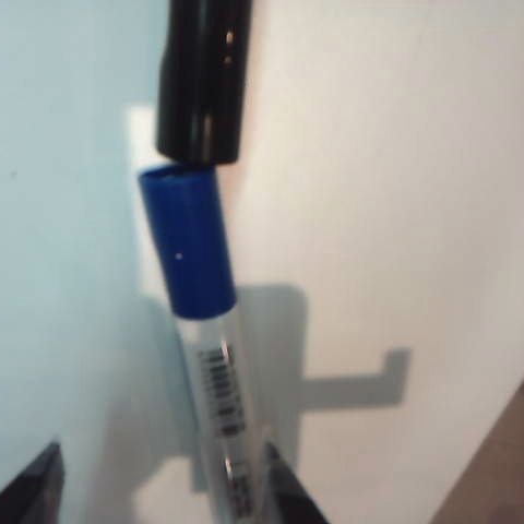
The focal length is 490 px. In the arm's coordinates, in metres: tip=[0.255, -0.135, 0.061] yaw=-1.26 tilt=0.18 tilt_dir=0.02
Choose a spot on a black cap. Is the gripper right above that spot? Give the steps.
Black cap: pixel (201, 88)
Spot straight below the gripper: (167, 368)
Error right in the picture ≈ 0.006 m
Error up in the picture ≈ 0.068 m
Picture right, in the arm's axes = (cos(yaw), sin(yaw)) = (cos(-1.26), sin(-1.26)) = (0.306, -0.952)
Picture up, in the arm's axes = (-sin(yaw), cos(yaw)) = (0.952, 0.306)
Move = error right * picture right + error up * picture up = 0.006 * (0.306, -0.952) + 0.068 * (0.952, 0.306) = (0.067, 0.015) m
New position = tip + move = (0.255, -0.135) + (0.067, 0.015) = (0.322, -0.120) m
Distance to move = sqrt(0.067^2 + 0.015^2) = 0.069 m
Lined up (within 0.02 m)? 0.069 >= 0.02, so no
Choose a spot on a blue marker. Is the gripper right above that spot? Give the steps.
Blue marker: pixel (191, 246)
Spot straight below the gripper: (167, 368)
Error right in the picture ≈ 0.005 m
Error up in the picture ≈ 0.037 m
Picture right, in the arm's axes = (cos(yaw), sin(yaw)) = (cos(-1.26), sin(-1.26)) = (0.306, -0.952)
Picture up, in the arm's axes = (-sin(yaw), cos(yaw)) = (0.952, 0.306)
Move = error right * picture right + error up * picture up = 0.005 * (0.306, -0.952) + 0.037 * (0.952, 0.306) = (0.037, 0.007) m
New position = tip + move = (0.255, -0.135) + (0.037, 0.007) = (0.292, -0.128) m
Distance to move = sqrt(0.037^2 + 0.007^2) = 0.038 m
Lined up (within 0.02 m)? 0.038 >= 0.02, so no
